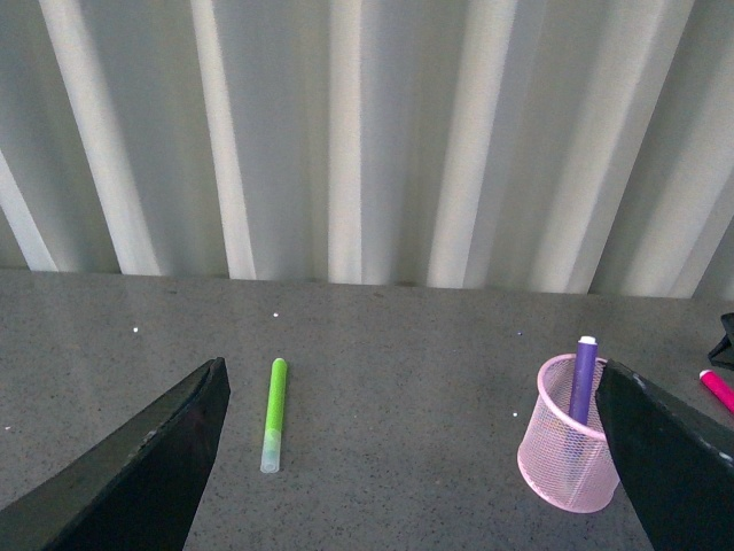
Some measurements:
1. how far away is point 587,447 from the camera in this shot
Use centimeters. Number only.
33.5
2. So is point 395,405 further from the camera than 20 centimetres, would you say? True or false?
true
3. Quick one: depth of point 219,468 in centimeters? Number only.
39.5
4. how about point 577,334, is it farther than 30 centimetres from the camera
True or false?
true
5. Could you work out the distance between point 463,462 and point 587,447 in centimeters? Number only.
11.6
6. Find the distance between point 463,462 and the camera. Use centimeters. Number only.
41.4
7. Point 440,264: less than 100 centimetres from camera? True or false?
true
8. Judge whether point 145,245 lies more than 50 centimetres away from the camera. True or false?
true
